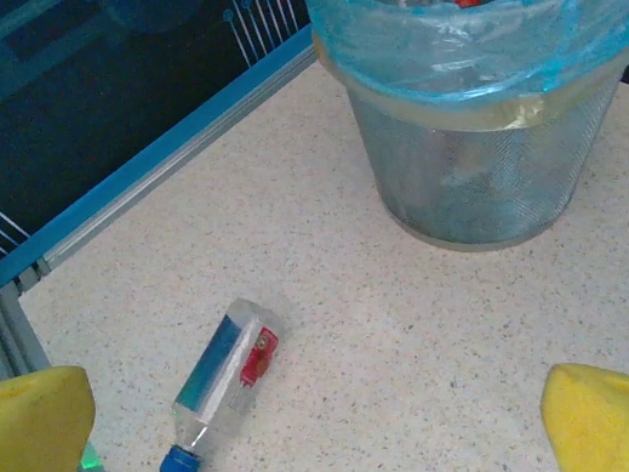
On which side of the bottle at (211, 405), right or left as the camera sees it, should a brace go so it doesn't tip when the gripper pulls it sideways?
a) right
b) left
a)
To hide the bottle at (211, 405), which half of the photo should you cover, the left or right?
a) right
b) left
b)
